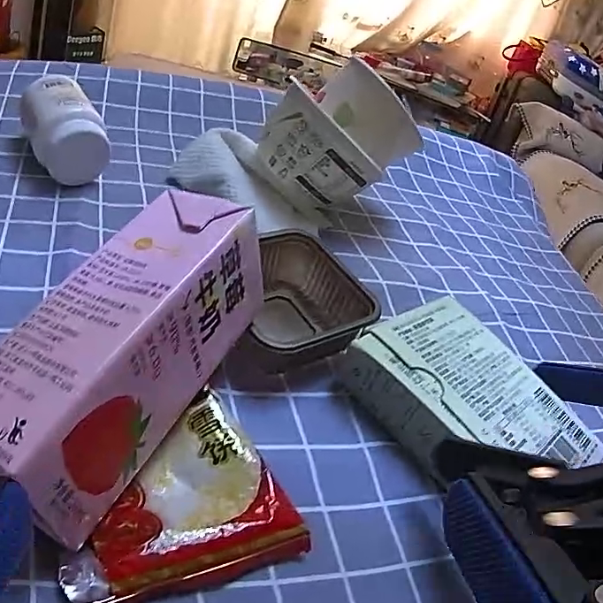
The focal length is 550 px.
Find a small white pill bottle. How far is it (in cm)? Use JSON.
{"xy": [60, 121], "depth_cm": 28.7}
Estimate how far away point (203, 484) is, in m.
0.17
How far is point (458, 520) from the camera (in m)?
0.10
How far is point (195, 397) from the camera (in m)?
0.20
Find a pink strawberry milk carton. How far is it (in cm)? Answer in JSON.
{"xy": [80, 392], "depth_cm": 13.7}
